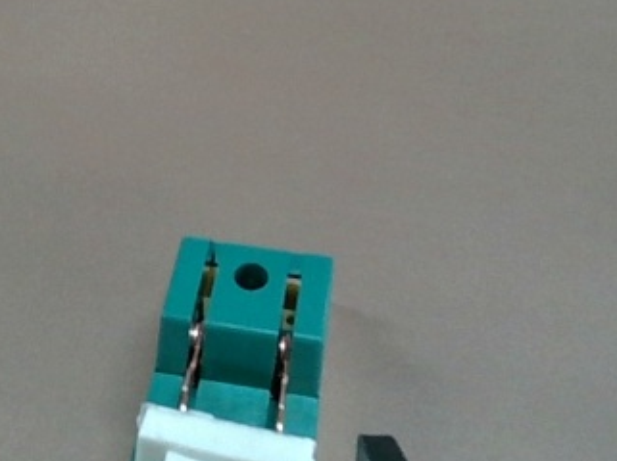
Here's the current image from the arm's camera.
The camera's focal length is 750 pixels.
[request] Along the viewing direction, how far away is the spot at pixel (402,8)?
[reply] 36.3 cm.
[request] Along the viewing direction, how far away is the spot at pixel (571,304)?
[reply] 25.7 cm.
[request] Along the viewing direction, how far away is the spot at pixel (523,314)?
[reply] 25.2 cm.
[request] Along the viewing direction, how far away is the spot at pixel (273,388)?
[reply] 18.8 cm.
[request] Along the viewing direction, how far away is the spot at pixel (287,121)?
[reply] 30.4 cm.
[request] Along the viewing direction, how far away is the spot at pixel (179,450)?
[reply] 15.6 cm.
